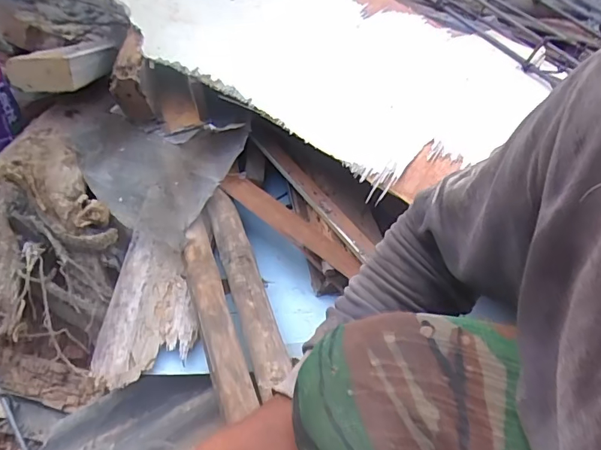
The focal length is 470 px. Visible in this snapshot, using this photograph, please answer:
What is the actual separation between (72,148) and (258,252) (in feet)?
1.261

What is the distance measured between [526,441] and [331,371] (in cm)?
11.8

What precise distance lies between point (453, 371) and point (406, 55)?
877mm

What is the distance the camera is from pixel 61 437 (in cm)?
63.4

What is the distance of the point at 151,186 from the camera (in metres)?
0.829

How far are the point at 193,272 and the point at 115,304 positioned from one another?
0.413 feet

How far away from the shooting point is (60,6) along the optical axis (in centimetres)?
207.3

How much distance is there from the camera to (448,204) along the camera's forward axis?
417 mm

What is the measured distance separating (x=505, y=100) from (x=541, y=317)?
0.945 meters

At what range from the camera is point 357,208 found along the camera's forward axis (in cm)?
83.7

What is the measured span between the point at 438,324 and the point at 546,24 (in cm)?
125.2

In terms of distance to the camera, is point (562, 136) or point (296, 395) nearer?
point (562, 136)

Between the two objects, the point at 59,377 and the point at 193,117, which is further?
the point at 193,117

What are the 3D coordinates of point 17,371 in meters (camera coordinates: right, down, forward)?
(-0.411, 0.213, 0.677)

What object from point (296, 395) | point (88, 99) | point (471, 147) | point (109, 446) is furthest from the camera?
point (471, 147)

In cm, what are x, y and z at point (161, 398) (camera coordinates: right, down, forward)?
(-20.4, 25.5, 68.3)

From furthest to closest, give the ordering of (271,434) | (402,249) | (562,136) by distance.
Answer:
1. (402,249)
2. (271,434)
3. (562,136)

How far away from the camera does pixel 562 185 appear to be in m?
0.255

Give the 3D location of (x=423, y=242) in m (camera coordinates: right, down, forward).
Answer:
(0.115, 0.016, 0.433)

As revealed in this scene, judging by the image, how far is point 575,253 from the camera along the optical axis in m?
0.255

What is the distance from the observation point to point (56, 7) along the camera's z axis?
204.2 centimetres

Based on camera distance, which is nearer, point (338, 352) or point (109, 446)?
point (338, 352)

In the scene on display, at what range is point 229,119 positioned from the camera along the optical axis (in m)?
0.860
